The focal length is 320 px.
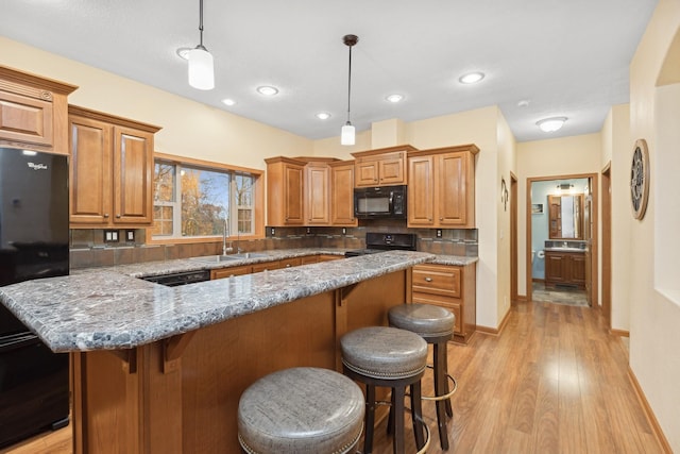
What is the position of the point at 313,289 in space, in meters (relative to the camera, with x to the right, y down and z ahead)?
(-0.10, 0.24, 1.21)

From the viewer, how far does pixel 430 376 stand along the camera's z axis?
2.78m

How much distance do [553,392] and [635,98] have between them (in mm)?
2436

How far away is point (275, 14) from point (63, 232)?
2.04 metres

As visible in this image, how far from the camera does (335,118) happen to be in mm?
4359

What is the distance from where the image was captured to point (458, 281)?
3.48m

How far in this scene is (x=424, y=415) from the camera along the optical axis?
89.1 inches

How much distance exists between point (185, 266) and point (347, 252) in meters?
2.09

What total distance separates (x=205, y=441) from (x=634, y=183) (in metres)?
3.39

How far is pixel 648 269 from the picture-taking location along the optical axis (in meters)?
2.23

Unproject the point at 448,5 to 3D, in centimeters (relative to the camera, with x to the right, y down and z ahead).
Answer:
(71, -143, 209)

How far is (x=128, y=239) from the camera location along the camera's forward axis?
311 cm

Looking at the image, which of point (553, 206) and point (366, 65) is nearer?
point (366, 65)

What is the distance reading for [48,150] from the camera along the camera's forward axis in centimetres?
223

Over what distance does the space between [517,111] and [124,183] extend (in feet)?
14.3

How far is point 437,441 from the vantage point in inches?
77.7

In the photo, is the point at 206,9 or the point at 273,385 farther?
the point at 206,9

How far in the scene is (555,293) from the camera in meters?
6.04

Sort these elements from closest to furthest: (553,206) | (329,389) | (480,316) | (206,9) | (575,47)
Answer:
(329,389), (206,9), (575,47), (480,316), (553,206)

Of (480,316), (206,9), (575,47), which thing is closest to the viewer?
(206,9)

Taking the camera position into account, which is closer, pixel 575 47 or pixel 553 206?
pixel 575 47

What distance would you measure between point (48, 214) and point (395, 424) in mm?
2440

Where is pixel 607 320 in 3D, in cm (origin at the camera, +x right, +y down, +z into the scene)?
(358, 125, 430)
